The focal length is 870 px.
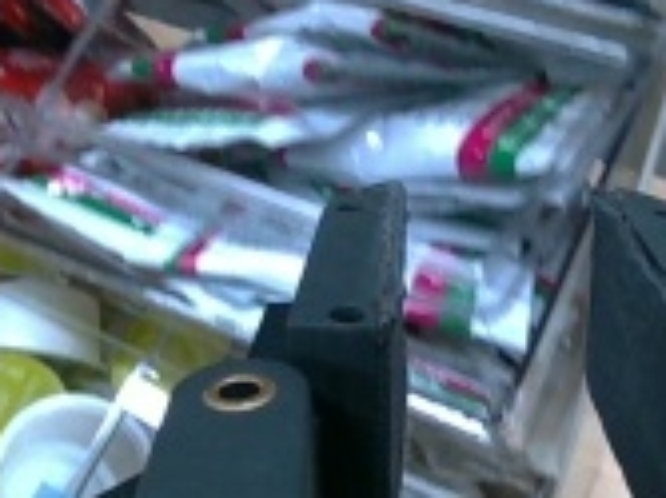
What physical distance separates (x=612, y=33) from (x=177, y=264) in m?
0.101

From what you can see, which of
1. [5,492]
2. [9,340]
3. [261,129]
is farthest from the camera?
[9,340]

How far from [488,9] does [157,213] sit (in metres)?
0.087

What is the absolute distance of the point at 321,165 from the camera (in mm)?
198

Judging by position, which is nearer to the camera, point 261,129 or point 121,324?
point 261,129

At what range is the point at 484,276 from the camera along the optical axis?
0.607 feet

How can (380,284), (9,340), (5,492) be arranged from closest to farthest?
1. (380,284)
2. (5,492)
3. (9,340)

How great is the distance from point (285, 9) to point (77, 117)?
0.189 ft

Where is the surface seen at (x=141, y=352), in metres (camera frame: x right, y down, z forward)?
(-0.070, 0.038, 0.332)

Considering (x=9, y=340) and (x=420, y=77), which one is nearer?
(x=420, y=77)

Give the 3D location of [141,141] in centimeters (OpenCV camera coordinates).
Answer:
(-4.4, -2.6, 21.0)

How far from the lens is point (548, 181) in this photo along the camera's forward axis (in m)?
0.178

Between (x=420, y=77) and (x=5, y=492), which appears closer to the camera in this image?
(x=420, y=77)

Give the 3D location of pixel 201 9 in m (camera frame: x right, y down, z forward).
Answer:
(-0.034, -0.063, 0.230)

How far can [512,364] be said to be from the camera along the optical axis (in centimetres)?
17.0

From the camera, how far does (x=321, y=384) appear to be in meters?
0.075

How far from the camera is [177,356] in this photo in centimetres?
33.0

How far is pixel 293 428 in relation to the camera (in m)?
0.067

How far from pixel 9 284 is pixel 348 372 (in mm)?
290

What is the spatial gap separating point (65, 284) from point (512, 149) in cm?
20.9

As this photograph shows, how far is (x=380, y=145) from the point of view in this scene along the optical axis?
193 millimetres

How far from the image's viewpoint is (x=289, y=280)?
0.180m

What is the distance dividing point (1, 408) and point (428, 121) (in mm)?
207
